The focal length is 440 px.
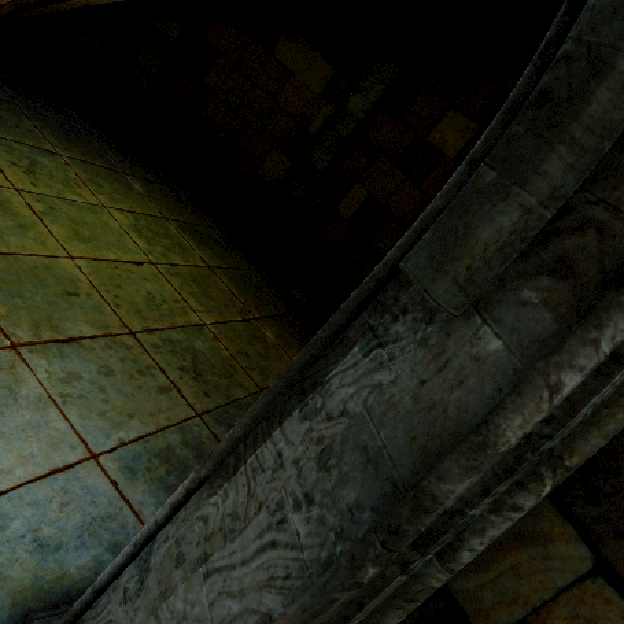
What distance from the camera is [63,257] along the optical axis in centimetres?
487

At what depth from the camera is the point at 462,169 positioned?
3.50 ft

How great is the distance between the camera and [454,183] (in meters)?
1.08

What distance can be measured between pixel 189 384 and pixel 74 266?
1.76m

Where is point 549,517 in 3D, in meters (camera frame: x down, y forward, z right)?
(0.73, 1.47, 0.84)

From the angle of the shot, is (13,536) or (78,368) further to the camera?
(78,368)

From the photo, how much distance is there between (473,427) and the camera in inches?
33.9

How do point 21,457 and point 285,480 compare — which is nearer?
point 285,480

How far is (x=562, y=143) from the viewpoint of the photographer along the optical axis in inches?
30.7

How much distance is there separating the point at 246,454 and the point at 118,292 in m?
4.12

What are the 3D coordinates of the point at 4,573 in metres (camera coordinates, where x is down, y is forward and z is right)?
(1.42, 2.46, -1.65)

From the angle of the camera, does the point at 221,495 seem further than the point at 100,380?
No

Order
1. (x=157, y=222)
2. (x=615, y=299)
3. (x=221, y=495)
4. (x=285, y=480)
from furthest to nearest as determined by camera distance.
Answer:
(x=157, y=222), (x=221, y=495), (x=285, y=480), (x=615, y=299)

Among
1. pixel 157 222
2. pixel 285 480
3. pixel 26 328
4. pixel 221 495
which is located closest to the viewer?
pixel 285 480

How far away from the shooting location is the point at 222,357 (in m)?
5.33

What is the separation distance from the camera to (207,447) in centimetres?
406

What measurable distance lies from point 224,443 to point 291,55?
340 inches

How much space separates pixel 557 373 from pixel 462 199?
412 millimetres

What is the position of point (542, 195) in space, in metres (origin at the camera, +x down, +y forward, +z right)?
(-0.23, 0.83, 0.45)

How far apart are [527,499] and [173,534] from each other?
120 centimetres

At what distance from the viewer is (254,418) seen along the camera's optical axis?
4.56 feet

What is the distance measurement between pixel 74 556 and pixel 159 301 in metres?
3.13

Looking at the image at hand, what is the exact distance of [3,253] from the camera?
435cm
